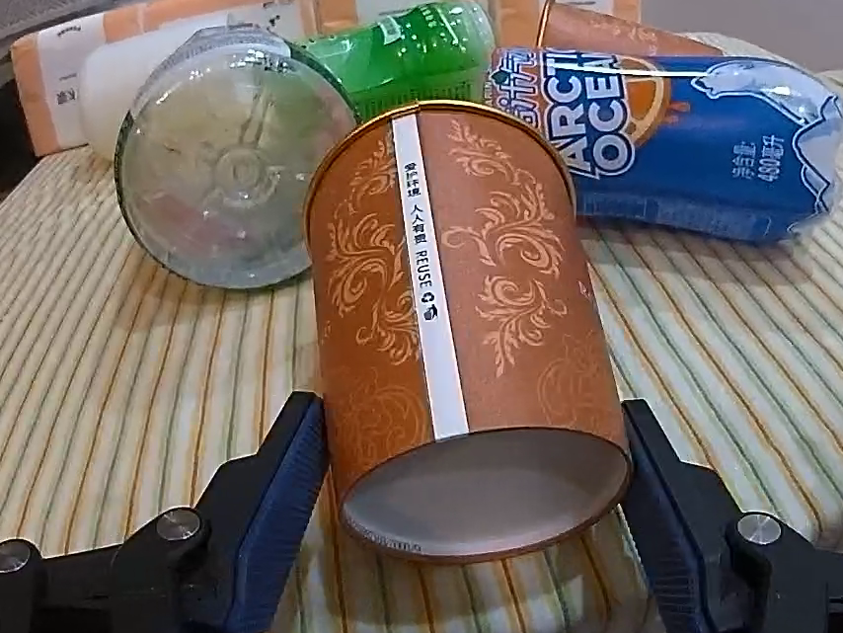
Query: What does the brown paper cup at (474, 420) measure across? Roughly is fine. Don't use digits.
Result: fifty-four millimetres
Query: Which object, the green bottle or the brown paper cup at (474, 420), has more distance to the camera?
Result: the green bottle
